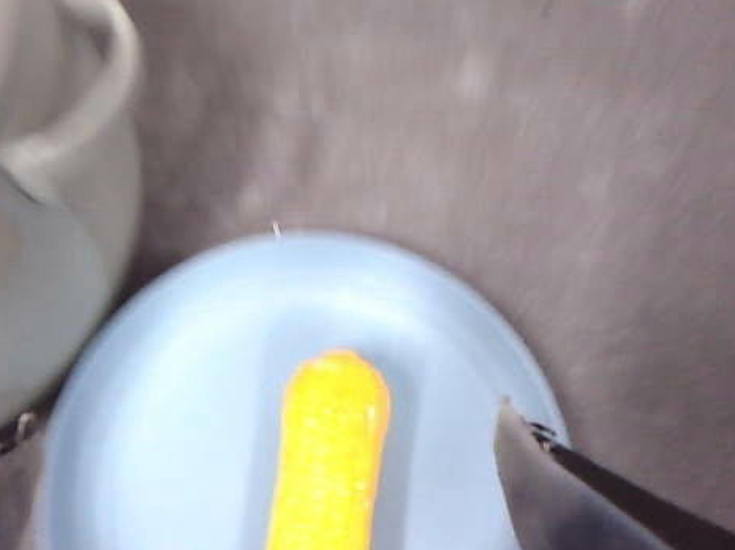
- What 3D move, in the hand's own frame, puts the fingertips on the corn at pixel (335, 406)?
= 0.023 m to the right; 0.056 m down; 0.108 m forward
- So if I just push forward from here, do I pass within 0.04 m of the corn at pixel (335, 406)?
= No
